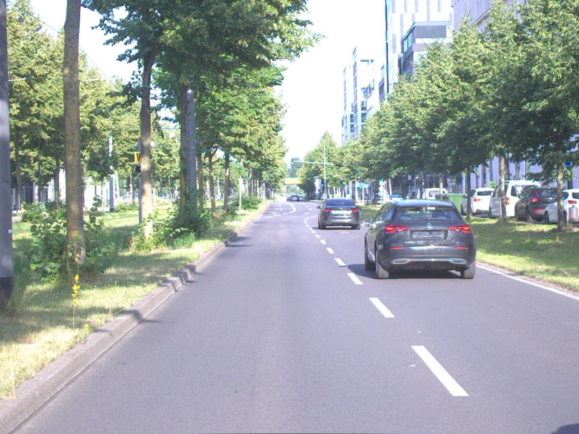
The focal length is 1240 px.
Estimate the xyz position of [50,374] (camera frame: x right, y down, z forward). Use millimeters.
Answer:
(-1830, 1197, 9505)

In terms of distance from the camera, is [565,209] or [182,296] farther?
[565,209]

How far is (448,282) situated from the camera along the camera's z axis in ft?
70.0

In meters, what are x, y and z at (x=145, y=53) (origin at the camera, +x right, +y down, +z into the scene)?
(-3.29, -3.71, 28.32)

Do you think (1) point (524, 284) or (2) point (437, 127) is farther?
(2) point (437, 127)

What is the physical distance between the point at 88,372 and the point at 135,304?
4729mm

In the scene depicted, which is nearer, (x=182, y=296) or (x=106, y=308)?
(x=106, y=308)

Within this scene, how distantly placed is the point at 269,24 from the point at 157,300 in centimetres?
1146

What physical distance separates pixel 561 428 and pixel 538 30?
32699 millimetres

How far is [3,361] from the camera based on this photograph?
33.2 ft

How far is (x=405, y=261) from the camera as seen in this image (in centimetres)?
2119

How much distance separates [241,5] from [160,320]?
13.1 meters

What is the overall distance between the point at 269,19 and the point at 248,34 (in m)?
0.60

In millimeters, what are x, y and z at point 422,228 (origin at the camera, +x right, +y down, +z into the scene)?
(2270, 200, 21192)

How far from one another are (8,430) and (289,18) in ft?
65.4

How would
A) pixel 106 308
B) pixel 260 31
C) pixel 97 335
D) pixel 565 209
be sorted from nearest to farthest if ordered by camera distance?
pixel 97 335 → pixel 106 308 → pixel 260 31 → pixel 565 209

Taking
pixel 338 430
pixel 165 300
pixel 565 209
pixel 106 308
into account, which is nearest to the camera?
pixel 338 430

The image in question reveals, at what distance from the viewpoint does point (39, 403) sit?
8429 mm

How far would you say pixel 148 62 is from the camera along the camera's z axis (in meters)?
29.6

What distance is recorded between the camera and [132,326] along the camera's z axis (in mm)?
13245

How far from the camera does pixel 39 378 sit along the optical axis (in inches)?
364

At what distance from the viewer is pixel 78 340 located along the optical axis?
1148 cm

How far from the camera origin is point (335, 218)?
5508 centimetres
